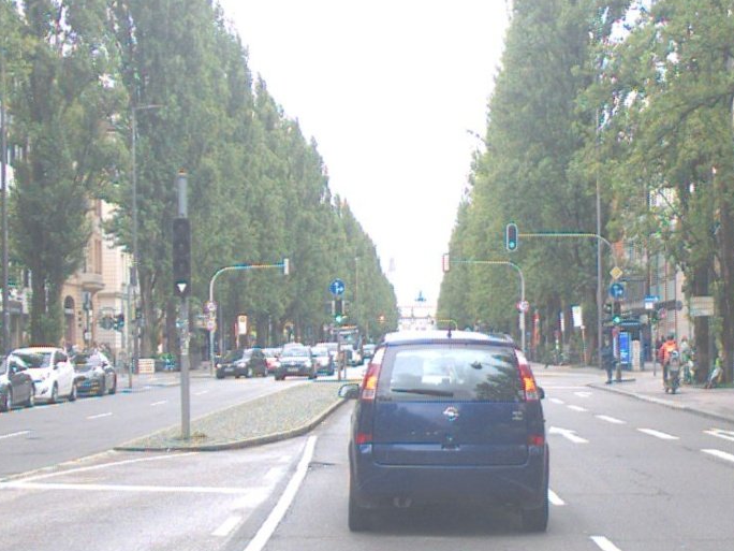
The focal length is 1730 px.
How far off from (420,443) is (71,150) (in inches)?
2432

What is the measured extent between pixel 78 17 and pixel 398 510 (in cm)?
6302

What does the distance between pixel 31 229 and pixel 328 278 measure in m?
13.9

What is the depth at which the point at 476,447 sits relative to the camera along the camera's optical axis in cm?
1353

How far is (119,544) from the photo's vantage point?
43.5 feet

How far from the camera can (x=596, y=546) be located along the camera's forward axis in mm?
13182

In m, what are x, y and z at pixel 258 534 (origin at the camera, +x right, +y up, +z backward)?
(-0.88, -1.99, -14.00)

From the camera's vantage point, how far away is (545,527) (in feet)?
45.4

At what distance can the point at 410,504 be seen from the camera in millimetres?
13678

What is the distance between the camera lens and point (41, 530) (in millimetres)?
14309

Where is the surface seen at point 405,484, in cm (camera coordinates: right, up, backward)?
(30, -156, -1355)

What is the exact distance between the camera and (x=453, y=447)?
13537 millimetres

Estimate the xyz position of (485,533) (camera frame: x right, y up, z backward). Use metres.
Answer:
(0.96, -1.98, -13.89)

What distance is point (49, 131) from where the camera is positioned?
7315cm

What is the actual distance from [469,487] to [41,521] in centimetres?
381

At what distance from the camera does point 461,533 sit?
13996mm
